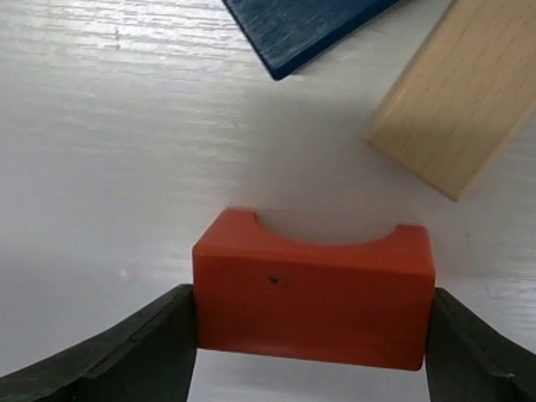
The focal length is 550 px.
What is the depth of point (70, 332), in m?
0.181
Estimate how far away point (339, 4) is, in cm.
12.5
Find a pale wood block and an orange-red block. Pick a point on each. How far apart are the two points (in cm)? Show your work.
Pale wood block: at (535, 6), depth ≈ 12.3 cm
Orange-red block: at (273, 296), depth ≈ 13.5 cm
Offset in the image plane ≈ 9.0 cm
Depth offset = 13.5 − 12.3 = 1.2 cm
Total distance = √(offset in the image plane² + depth offset²) = √(9.0² + 1.2²) = 9.1 cm
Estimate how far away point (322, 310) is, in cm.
13.4
